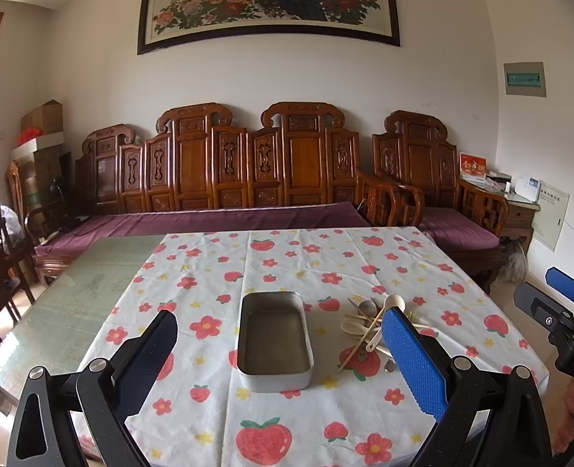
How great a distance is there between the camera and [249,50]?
1.304 metres

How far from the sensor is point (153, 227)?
1.273 m

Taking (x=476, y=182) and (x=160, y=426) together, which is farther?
(x=476, y=182)

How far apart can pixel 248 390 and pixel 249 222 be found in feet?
3.292

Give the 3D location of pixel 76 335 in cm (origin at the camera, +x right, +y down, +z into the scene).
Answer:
(-49.9, 23.9, 40.7)

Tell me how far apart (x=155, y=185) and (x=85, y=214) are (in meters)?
0.674

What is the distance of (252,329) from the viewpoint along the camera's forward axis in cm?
49.0

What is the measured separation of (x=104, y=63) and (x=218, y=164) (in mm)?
1296

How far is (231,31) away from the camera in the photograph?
4.001ft

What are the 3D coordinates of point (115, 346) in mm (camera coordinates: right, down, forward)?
(-362, 239, 408)

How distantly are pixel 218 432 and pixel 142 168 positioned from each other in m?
1.657

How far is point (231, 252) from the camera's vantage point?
79.0 centimetres

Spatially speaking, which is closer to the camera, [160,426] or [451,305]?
[160,426]

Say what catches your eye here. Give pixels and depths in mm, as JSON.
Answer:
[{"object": "empty rectangular metal tin", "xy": [274, 340], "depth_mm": 462}]

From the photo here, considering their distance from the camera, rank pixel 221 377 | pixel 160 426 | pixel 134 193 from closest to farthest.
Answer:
pixel 160 426 < pixel 221 377 < pixel 134 193

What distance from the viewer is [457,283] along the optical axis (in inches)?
24.01

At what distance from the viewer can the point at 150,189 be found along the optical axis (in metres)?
1.503

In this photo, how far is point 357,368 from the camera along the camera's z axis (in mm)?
396
